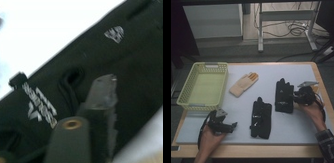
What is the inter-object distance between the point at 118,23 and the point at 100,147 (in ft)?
0.433

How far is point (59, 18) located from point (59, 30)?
0.016 meters

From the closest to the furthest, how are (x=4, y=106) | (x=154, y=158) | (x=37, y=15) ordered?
(x=154, y=158) → (x=4, y=106) → (x=37, y=15)

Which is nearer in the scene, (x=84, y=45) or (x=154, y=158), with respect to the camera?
(x=154, y=158)

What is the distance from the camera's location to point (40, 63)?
0.181 meters

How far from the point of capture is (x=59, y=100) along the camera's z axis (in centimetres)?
13.3

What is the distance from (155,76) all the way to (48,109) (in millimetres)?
80

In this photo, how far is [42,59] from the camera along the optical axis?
0.183 meters

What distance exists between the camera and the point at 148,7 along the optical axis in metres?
0.185

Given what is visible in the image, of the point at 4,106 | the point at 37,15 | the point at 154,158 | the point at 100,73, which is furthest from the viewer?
the point at 37,15

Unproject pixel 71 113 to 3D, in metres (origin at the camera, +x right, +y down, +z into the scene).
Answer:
(-0.005, 0.019, 0.125)

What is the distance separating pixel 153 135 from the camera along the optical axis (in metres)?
0.124

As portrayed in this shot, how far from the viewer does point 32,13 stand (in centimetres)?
21.5

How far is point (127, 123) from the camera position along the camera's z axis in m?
0.122

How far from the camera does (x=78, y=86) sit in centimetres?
14.7

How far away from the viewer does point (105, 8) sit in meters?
0.199

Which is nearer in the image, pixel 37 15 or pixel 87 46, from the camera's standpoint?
pixel 87 46

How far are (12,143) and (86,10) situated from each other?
0.140m

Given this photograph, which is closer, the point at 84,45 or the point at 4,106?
the point at 4,106

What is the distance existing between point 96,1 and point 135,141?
0.148 meters

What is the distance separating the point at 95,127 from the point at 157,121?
2.83 inches

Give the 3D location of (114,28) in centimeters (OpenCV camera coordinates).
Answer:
(3.0, -4.7, 17.6)

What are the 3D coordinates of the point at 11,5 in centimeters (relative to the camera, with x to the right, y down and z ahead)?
(-7.0, -7.9, 22.7)
